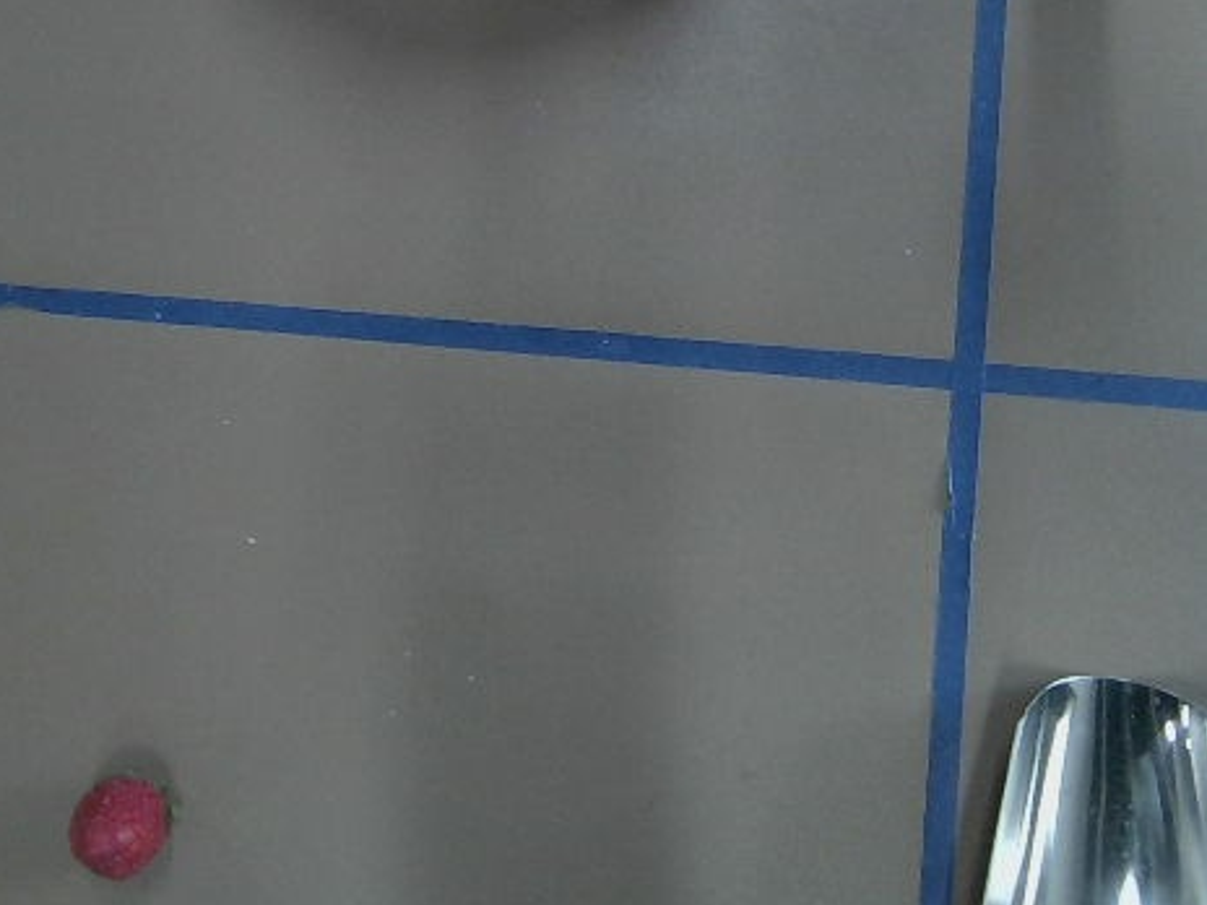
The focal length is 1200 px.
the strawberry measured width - 0.032m
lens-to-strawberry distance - 0.389m
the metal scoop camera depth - 0.367m
